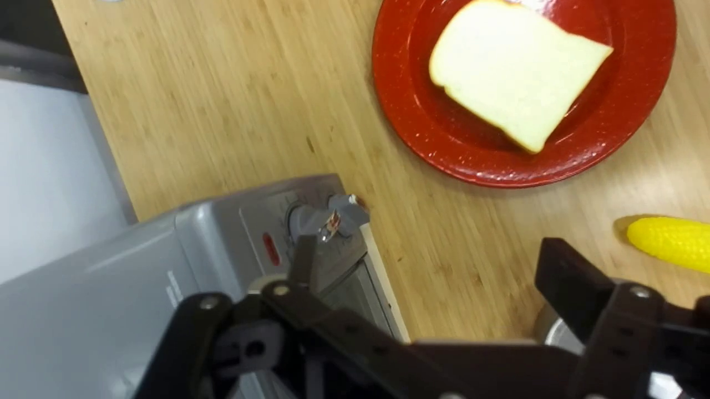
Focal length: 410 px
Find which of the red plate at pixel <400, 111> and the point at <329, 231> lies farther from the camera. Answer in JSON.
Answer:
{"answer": "red plate at pixel <400, 111>"}
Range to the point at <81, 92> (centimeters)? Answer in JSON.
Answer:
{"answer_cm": 54.9}
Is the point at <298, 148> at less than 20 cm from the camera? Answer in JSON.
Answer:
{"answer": false}
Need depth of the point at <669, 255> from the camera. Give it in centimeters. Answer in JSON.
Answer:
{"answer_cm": 35.8}
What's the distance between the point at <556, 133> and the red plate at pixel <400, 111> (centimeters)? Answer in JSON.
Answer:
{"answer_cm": 14.9}
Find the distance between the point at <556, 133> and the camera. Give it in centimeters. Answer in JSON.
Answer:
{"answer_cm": 38.5}
